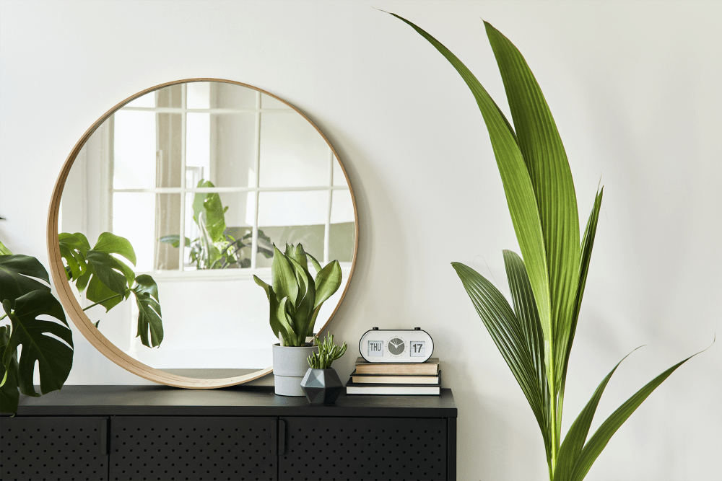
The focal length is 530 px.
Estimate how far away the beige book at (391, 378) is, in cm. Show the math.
Edges: (351, 379), (440, 379)
True span: about 25.5 cm
Span in the image = 440 - 351 = 89 px
Distance from the camera = focal length * true span / span in the image = 530 * 25.5 / 89 = 151.9 cm
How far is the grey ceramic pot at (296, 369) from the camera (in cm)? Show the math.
Edges: (295, 346), (295, 396)
True span: about 13.8 cm
Span in the image = 396 - 346 = 50 px
Distance from the camera = focal length * true span / span in the image = 530 * 13.8 / 50 = 146.3 cm
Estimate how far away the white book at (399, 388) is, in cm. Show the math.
Edges: (345, 387), (440, 391)
True span: about 27.0 cm
Span in the image = sqrt((440 - 345)^2 + (391 - 387)^2) = 95 px
Distance from the camera = focal length * true span / span in the image = 530 * 27.0 / 95 = 150.6 cm
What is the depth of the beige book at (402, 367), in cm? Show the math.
Edges: (355, 365), (439, 366)
True span: about 24.4 cm
Span in the image = sqrt((439 - 355)^2 + (366 - 365)^2) = 84 px
Distance from the camera = focal length * true span / span in the image = 530 * 24.4 / 84 = 154.0 cm
